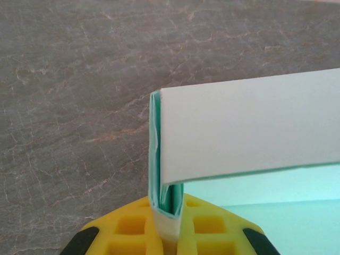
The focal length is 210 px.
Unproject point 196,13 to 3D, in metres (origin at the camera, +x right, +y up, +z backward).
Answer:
(0.051, 0.201, -0.364)

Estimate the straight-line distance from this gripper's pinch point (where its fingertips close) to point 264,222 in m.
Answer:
0.084

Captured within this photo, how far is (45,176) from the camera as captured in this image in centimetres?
20.7

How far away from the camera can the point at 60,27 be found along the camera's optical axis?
30.3 centimetres

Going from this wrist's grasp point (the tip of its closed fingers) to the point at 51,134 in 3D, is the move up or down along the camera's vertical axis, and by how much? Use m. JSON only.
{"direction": "up", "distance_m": 0.027}

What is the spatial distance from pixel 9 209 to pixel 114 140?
0.114 m

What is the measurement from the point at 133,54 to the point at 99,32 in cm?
6.6

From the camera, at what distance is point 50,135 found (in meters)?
0.227

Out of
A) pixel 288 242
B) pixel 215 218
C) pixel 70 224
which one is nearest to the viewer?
pixel 215 218

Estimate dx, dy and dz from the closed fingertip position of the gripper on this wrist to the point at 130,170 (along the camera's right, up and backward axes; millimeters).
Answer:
(-40, -11, -128)

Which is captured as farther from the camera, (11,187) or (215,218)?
(11,187)

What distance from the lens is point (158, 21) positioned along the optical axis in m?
0.340

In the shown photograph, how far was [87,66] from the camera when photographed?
0.909 feet

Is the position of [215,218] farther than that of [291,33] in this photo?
No

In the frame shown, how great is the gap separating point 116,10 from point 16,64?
0.171m

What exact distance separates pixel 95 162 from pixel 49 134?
60 mm

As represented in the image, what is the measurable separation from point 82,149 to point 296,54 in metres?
0.365

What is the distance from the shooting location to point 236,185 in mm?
143

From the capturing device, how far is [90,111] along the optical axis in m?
0.247

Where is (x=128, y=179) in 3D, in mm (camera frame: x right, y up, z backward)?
(-41, -53, -217)

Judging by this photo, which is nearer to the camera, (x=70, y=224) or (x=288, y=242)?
(x=288, y=242)

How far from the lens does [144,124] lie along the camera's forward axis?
0.817 ft

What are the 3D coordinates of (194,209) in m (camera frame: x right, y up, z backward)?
(0.010, -0.030, -0.076)

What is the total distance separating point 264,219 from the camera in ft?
0.463

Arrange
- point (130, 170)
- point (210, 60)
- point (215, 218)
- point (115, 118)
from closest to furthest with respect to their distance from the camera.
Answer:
1. point (215, 218)
2. point (130, 170)
3. point (115, 118)
4. point (210, 60)

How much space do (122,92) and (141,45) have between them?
0.298 ft

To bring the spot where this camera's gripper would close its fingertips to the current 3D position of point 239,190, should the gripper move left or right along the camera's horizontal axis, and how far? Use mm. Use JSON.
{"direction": "right", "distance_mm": 50}
